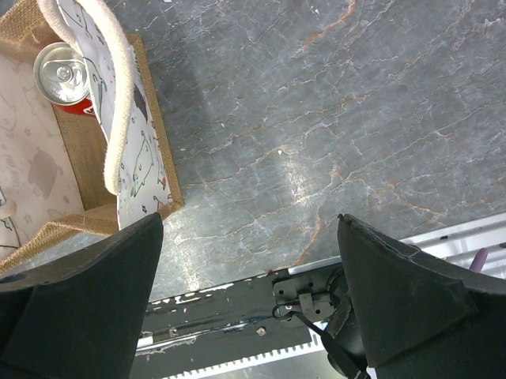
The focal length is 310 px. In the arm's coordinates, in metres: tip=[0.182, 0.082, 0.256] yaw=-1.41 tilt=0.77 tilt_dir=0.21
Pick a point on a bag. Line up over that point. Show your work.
Bag: pixel (25, 33)
Going straight down, the gripper lands at: (259, 180)
Offset right in the image: about -0.191 m
Offset up in the image: about 0.132 m
Image right, in the arm's axes = (cos(yaw), sin(yaw)) = (cos(-1.41), sin(-1.41)) = (0.160, -0.987)
Image up, in the arm's axes = (-sin(yaw), cos(yaw)) = (0.987, 0.160)
Move = offset right * image right + offset up * image up = -0.191 * (0.160, -0.987) + 0.132 * (0.987, 0.160) = (0.100, 0.210) m
Goal = tip + move = (0.182, 0.082) + (0.100, 0.210) = (0.282, 0.292) m
Length of the move = sqrt(0.100^2 + 0.210^2) = 0.233 m
Lined up to begin with (within 0.02 m)? 0.233 >= 0.02, so no
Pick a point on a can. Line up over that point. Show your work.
Can: pixel (60, 75)
Going straight down, the gripper lands at: (259, 180)
Offset right in the image: about -0.175 m
Offset up in the image: about 0.103 m
Image right, in the arm's axes = (cos(yaw), sin(yaw)) = (cos(-1.41), sin(-1.41)) = (0.160, -0.987)
Image up, in the arm's axes = (-sin(yaw), cos(yaw)) = (0.987, 0.160)
Move = offset right * image right + offset up * image up = -0.175 * (0.160, -0.987) + 0.103 * (0.987, 0.160) = (0.074, 0.189) m
Goal = tip + move = (0.182, 0.082) + (0.074, 0.189) = (0.256, 0.271) m
Length of the move = sqrt(0.074^2 + 0.189^2) = 0.203 m
Lined up to begin with (within 0.02 m)? 0.203 >= 0.02, so no
